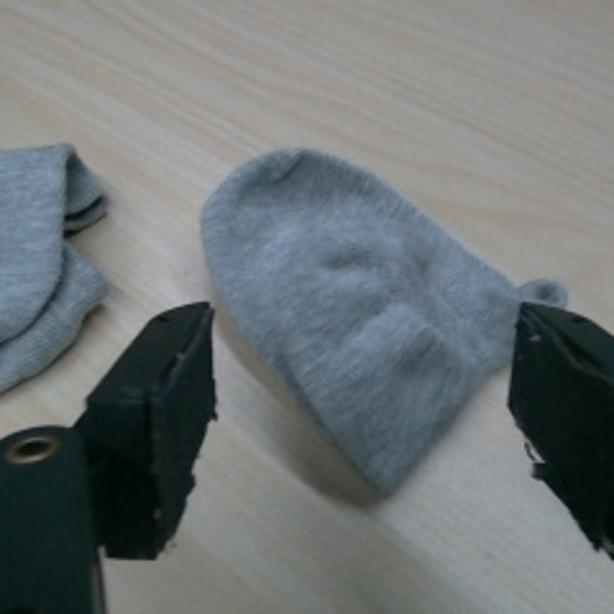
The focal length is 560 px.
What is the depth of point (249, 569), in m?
0.13
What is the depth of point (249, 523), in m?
0.14
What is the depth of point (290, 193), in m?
0.18
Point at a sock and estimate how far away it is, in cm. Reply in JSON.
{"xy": [372, 313], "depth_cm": 13.9}
